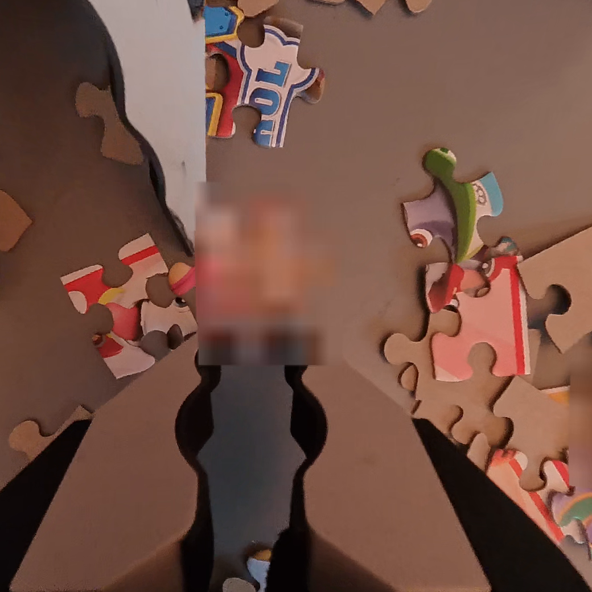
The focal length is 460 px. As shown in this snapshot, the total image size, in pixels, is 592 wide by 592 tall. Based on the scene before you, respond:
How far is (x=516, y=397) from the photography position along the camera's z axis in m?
0.161

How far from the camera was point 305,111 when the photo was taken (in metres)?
0.171

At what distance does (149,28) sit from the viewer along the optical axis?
107 millimetres

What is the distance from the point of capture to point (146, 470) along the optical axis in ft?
0.246

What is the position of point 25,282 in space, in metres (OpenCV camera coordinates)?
(-0.092, -0.003, 0.149)

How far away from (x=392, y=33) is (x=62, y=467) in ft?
0.571

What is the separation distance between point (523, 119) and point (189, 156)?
0.395ft

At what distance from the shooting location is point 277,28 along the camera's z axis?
0.563 feet

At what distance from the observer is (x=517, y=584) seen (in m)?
0.061

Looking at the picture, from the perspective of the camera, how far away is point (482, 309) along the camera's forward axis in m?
0.165

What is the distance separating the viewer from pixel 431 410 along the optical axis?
160 millimetres

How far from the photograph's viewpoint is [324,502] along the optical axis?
0.072 meters

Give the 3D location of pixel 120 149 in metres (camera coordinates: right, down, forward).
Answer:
(-0.060, -0.047, 0.160)

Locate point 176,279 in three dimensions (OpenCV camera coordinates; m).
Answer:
(-0.042, -0.004, 0.156)
